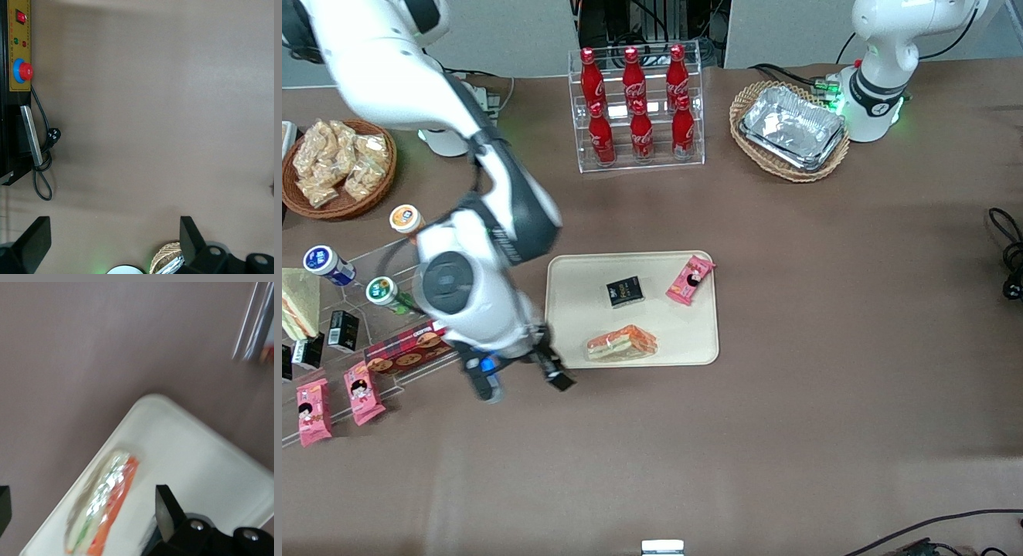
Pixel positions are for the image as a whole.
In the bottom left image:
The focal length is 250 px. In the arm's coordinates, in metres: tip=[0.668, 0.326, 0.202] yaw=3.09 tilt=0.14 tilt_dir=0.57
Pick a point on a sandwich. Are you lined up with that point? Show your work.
Sandwich: pixel (103, 505)
Going straight down, the gripper lands at: (110, 409)
Offset right in the picture ≈ -0.007 m
Offset up in the picture ≈ -0.125 m
Picture right, in the arm's axes = (cos(yaw), sin(yaw)) = (cos(3.09), sin(3.09)) = (-0.999, 0.052)
Picture up, in the arm's axes = (-sin(yaw), cos(yaw)) = (-0.052, -0.999)
Move = offset right · picture right + offset up · picture up = -0.007 · (-0.999, 0.052) + (-0.125) · (-0.052, -0.999) = (0.013, 0.125) m
Target = tip + move = (0.668, 0.326) + (0.013, 0.125) = (0.681, 0.451) m
Distance to move = √(0.013² + 0.125²) = 0.126 m
Lined up (within 0.02 m)? 0.126 ≥ 0.02, so no
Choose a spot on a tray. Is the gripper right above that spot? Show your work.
Tray: pixel (200, 460)
Going straight down, the gripper lands at: (110, 409)
Offset right in the picture ≈ 0.132 m
Offset up in the picture ≈ -0.075 m
Picture right, in the arm's axes = (cos(yaw), sin(yaw)) = (cos(3.09), sin(3.09)) = (-0.999, 0.052)
Picture up, in the arm's axes = (-sin(yaw), cos(yaw)) = (-0.052, -0.999)
Move = offset right · picture right + offset up · picture up = 0.132 · (-0.999, 0.052) + (-0.075) · (-0.052, -0.999) = (-0.128, 0.082) m
Target = tip + move = (0.668, 0.326) + (-0.128, 0.082) = (0.540, 0.408) m
Distance to move = √((-0.128)² + 0.082²) = 0.152 m
Lined up (within 0.02 m)? 0.152 ≥ 0.02, so no
